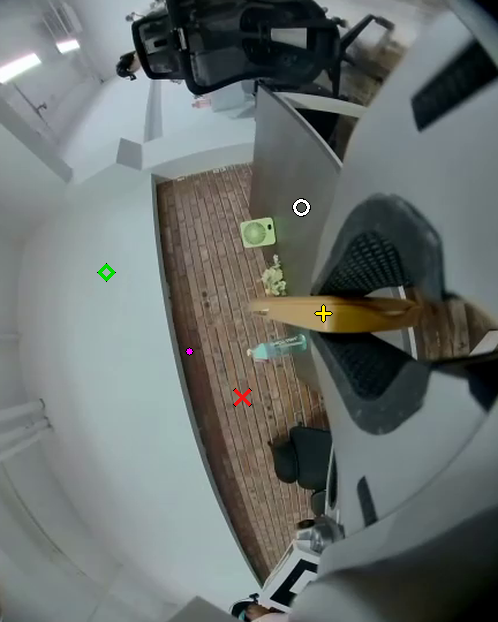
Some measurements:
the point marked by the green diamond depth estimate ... 929 mm
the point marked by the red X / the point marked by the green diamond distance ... 1229 mm
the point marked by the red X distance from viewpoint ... 1030 mm
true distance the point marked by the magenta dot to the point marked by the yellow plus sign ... 1071 mm
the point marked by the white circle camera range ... 518 mm
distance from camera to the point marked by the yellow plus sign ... 90 mm
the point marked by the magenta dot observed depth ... 1043 mm
